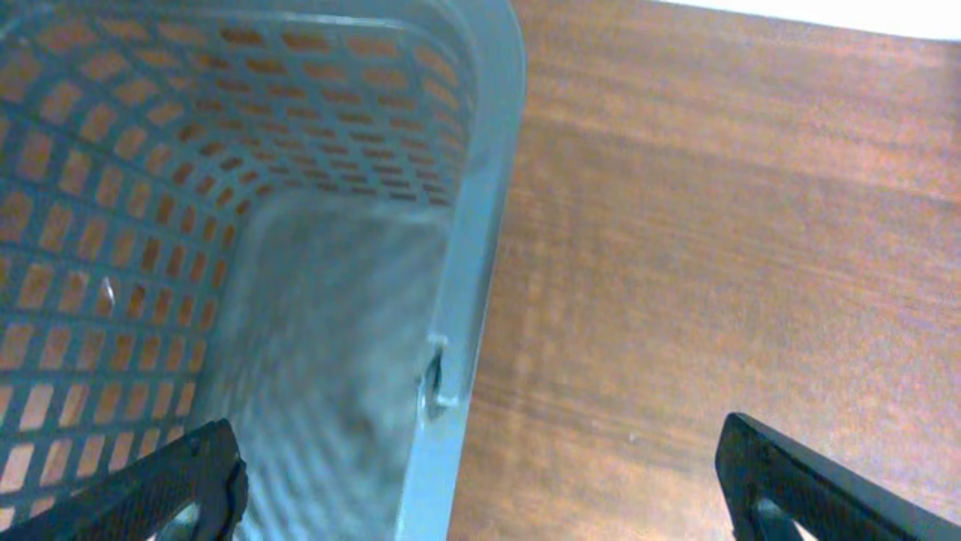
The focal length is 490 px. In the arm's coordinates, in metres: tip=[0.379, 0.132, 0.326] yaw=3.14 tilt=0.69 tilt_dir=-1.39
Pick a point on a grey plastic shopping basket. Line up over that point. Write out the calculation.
Grey plastic shopping basket: pixel (212, 117)
Spot straight below the gripper: (537, 398)
Gap right in the image ≈ -0.210 m
Gap up in the image ≈ 0.185 m
Image right, in the arm's axes = (cos(yaw), sin(yaw)) = (cos(3.14), sin(3.14)) = (-1.000, 0.002)
Image up, in the arm's axes = (-sin(yaw), cos(yaw)) = (-0.002, -1.000)
Move = gap right × image right + gap up × image up = -0.210 × (-1.000, 0.002) + 0.185 × (-0.002, -1.000) = (0.210, -0.185) m
New position = tip + move = (0.379, 0.132) + (0.210, -0.185) = (0.589, -0.053) m
Length of the move = √(0.210² + (-0.185)²) = 0.280 m
Lined up to begin with (within 0.02 m)? 0.280 ≥ 0.02, so no
